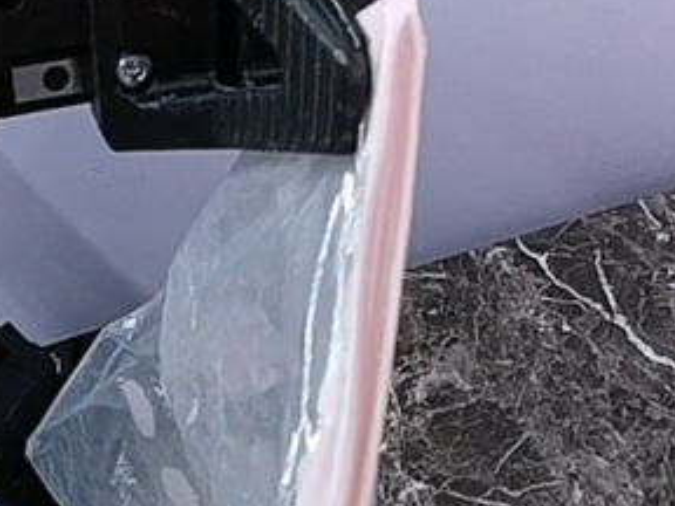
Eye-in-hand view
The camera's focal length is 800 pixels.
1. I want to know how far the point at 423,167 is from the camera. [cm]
67.2 cm
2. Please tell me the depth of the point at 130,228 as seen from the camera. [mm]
660 mm
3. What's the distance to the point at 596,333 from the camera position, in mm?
547 mm
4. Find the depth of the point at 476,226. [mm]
707 mm
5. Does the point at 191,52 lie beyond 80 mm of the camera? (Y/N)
Y
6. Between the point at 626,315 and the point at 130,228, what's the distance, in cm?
40.2 cm
